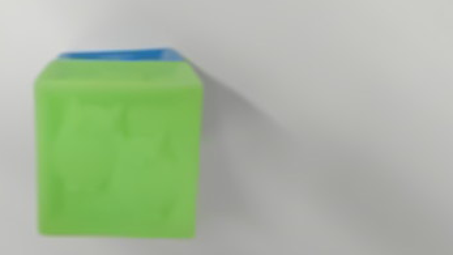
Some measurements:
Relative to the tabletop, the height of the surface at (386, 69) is 0.0 inches.
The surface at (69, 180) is 4.2 inches above the tabletop.
